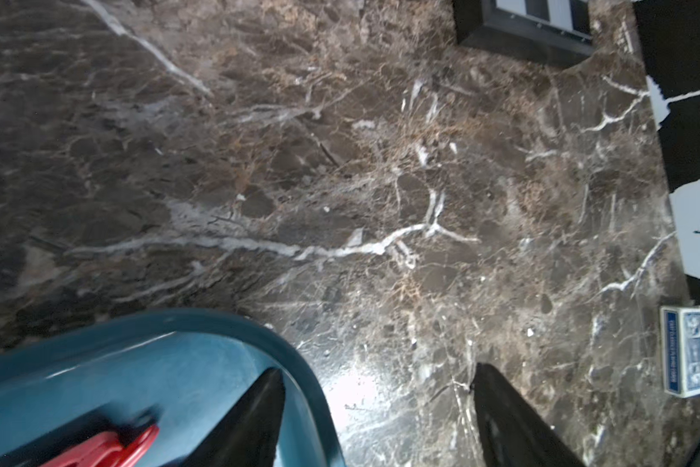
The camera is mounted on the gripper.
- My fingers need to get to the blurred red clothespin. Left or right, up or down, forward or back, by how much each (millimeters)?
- Left by 101 mm, down by 33 mm, back by 5 mm
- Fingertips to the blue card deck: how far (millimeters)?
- Approximately 436 mm
